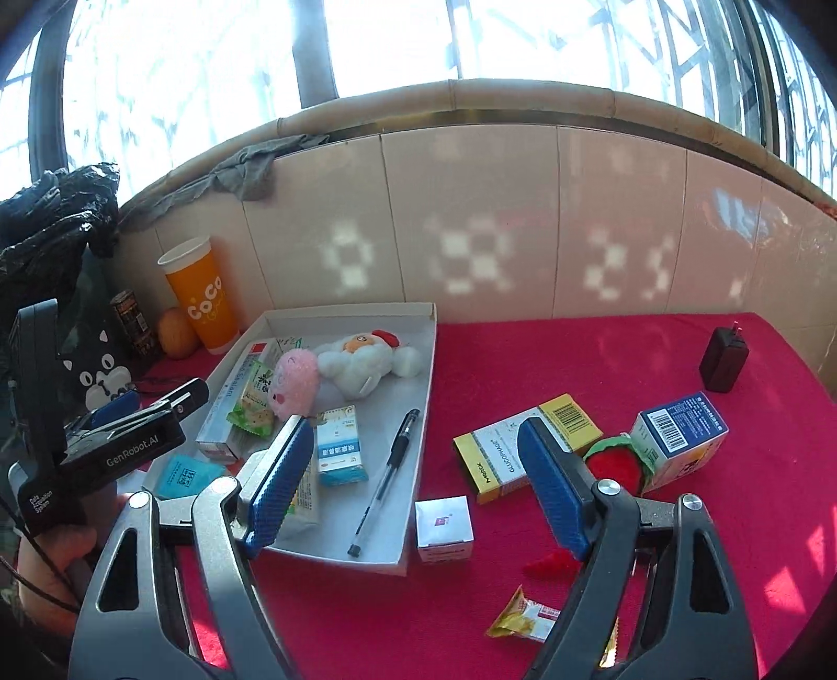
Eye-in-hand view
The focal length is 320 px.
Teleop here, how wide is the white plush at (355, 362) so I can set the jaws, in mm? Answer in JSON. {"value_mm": 53}
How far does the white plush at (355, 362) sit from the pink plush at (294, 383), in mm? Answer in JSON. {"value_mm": 61}
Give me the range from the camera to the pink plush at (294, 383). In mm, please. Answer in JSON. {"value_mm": 280}
